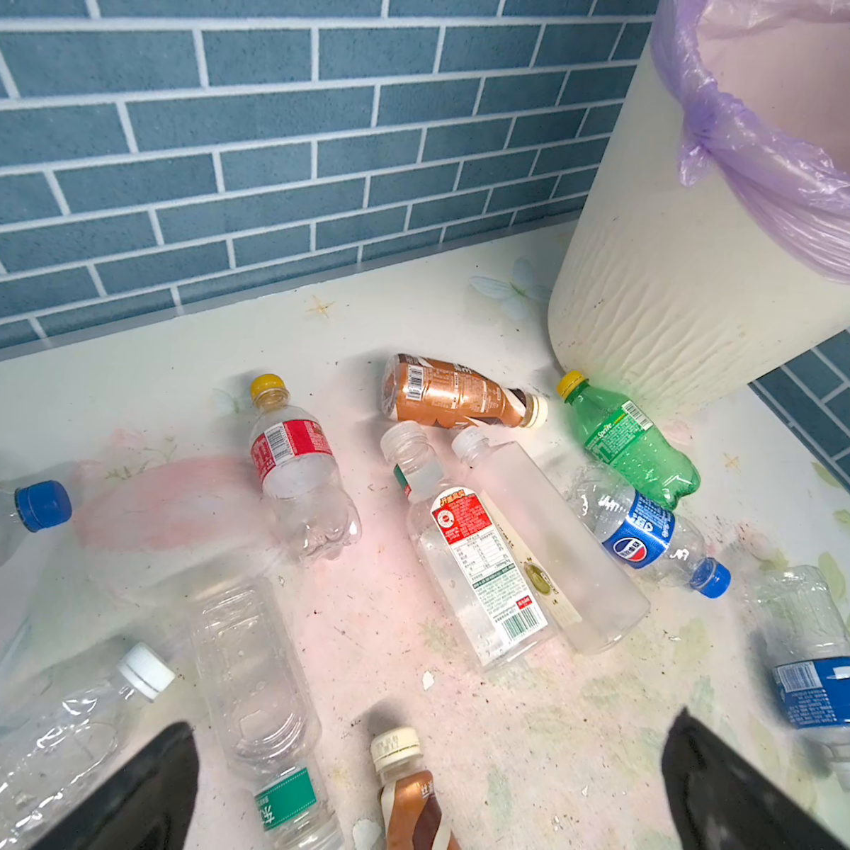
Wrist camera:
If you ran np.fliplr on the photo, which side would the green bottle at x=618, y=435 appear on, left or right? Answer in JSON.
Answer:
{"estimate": "left"}
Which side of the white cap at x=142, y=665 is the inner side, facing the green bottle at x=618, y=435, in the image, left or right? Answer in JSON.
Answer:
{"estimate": "right"}
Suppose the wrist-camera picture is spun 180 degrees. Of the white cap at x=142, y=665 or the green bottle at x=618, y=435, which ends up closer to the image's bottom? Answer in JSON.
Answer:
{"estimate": "the green bottle"}
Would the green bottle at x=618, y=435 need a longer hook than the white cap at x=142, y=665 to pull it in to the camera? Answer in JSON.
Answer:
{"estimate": "yes"}
